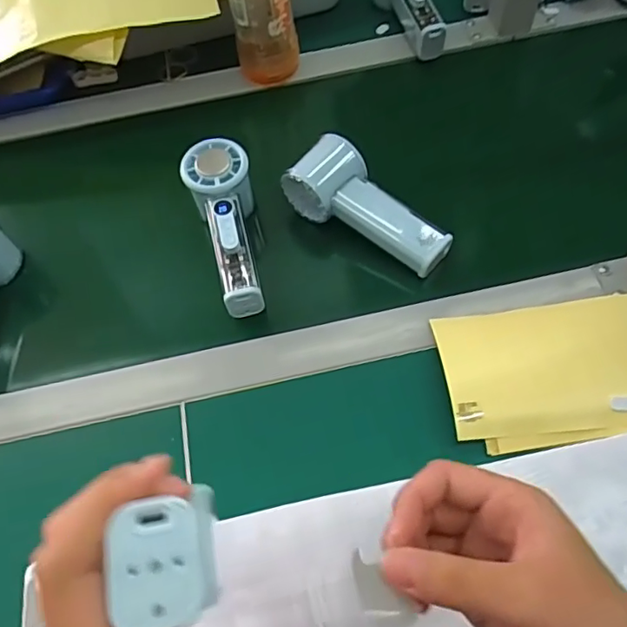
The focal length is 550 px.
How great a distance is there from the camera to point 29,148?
0.89 meters

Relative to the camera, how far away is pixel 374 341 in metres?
0.44

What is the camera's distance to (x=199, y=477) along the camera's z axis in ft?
1.43

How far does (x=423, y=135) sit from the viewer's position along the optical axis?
868 mm

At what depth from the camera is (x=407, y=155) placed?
908 mm

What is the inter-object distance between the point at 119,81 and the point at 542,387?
0.55 metres

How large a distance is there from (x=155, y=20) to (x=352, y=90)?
481mm

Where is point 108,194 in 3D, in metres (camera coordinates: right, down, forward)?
(-0.373, -0.215, 0.996)

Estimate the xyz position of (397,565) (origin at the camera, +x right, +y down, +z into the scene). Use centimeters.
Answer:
(3.4, 10.4, 22.5)

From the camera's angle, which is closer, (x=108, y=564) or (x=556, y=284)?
(x=108, y=564)

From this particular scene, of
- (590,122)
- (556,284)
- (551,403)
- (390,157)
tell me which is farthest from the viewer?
(390,157)

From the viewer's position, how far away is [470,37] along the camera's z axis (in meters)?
0.61

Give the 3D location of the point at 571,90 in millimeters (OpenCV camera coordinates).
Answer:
(340, -293, 721)

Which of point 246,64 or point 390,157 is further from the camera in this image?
point 390,157

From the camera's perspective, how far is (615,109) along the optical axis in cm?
69.0

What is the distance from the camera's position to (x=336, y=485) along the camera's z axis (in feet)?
1.41

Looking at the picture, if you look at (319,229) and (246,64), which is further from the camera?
(246,64)

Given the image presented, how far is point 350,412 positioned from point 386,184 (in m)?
0.63

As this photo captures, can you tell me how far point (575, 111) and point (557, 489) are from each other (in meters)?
0.56

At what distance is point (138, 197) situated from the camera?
100.2 cm

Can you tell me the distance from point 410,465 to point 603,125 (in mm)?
549

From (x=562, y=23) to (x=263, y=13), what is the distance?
1.088 ft

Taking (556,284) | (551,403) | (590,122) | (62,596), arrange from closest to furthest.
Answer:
1. (62,596)
2. (551,403)
3. (556,284)
4. (590,122)
